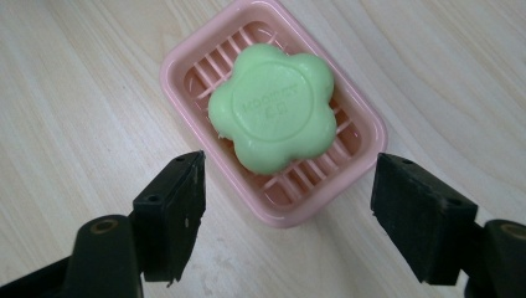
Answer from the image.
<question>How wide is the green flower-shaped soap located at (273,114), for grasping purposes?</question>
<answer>5.7 cm</answer>
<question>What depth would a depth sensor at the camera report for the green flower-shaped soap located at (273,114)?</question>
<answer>12.5 cm</answer>
